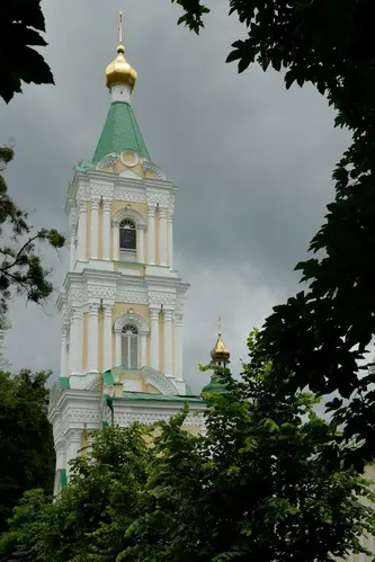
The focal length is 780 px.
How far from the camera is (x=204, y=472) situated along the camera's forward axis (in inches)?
322

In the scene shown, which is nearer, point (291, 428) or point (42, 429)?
point (291, 428)

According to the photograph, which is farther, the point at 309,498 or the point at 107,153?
the point at 107,153

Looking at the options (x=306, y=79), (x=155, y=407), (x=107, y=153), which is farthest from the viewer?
(x=107, y=153)

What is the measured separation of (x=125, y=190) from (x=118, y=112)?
18.1ft

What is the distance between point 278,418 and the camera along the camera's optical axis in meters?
8.46

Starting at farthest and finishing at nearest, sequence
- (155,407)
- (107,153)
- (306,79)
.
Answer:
(107,153), (155,407), (306,79)

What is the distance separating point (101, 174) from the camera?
3564 cm

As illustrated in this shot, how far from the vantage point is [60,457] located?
33154mm

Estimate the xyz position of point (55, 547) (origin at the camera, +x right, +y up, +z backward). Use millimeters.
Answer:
(-3566, -7223, -21082)

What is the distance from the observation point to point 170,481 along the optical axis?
8.66 m

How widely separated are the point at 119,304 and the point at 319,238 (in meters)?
29.5

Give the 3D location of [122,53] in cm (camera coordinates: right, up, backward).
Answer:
(-353, 1231, -4239)

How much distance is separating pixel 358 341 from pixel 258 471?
147 inches

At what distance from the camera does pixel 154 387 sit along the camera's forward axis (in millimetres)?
31642

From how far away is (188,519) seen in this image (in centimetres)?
802

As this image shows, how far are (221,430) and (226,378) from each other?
1.93ft

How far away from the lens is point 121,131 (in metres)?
38.4

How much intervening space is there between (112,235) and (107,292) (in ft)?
9.49

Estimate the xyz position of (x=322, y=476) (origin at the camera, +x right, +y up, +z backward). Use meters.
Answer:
(1.41, -2.05, -8.14)

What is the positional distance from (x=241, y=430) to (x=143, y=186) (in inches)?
1136

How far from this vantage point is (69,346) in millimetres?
34947

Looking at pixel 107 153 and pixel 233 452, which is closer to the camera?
pixel 233 452
